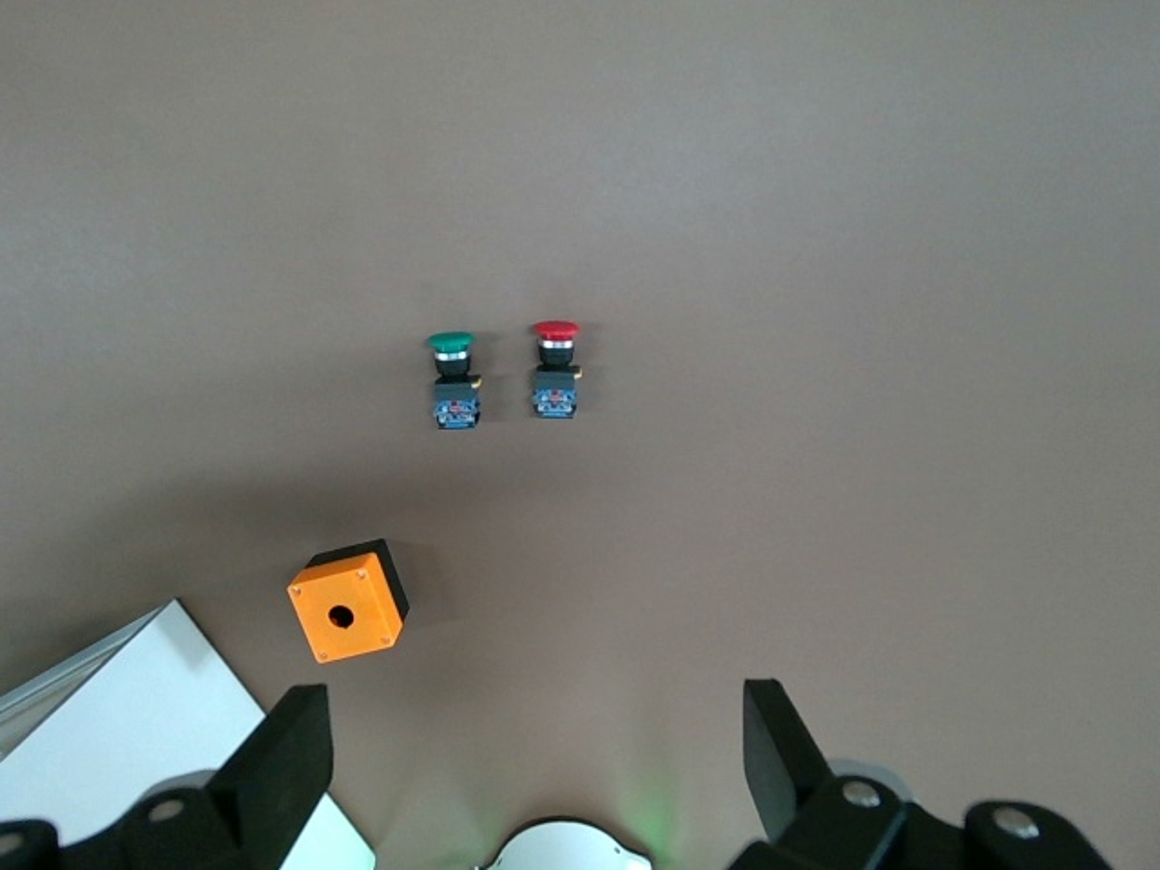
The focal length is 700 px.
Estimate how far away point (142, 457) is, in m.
0.630
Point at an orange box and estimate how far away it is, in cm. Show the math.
Location: (348, 597)
Endpoints: (300, 619), (400, 585)
Span in pixels = sqrt((400 - 300)^2 + (619 - 585)^2) = 106 px
Actual span: about 8.9 cm
Distance = focal length * actual span / span in pixels = 700 * 8.9 / 106 = 58.8 cm
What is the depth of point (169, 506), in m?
0.643
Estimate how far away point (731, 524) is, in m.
0.654
